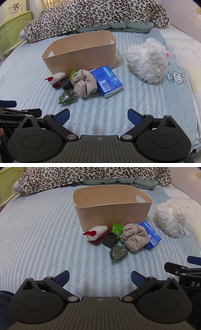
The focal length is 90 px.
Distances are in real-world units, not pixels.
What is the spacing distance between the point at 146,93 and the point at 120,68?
5.70 inches

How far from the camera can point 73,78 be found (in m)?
0.279

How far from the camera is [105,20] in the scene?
0.582 m

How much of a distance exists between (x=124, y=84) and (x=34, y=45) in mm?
952

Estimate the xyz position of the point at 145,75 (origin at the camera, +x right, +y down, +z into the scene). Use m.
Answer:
(0.153, -0.043, 0.285)

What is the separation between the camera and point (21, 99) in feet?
1.017

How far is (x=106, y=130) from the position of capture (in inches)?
9.01

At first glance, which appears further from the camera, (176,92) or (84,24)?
(84,24)

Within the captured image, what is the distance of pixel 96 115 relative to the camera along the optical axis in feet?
0.839

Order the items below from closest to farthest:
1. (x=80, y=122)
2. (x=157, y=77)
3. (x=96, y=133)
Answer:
1. (x=96, y=133)
2. (x=80, y=122)
3. (x=157, y=77)

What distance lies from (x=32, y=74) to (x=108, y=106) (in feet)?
1.402

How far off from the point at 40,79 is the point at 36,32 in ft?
2.327

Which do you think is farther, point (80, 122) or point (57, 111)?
point (57, 111)

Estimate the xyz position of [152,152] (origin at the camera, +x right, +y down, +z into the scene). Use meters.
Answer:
(0.031, 0.037, 0.039)

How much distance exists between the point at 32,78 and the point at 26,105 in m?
0.161

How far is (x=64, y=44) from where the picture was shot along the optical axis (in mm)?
428

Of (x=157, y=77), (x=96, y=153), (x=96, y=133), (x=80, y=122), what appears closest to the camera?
(x=96, y=153)

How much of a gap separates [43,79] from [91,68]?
0.754 feet

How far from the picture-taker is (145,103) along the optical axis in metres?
0.263

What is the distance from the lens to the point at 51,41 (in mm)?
667

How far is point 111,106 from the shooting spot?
0.269m

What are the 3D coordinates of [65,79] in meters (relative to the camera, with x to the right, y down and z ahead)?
(-0.116, -0.030, 0.305)
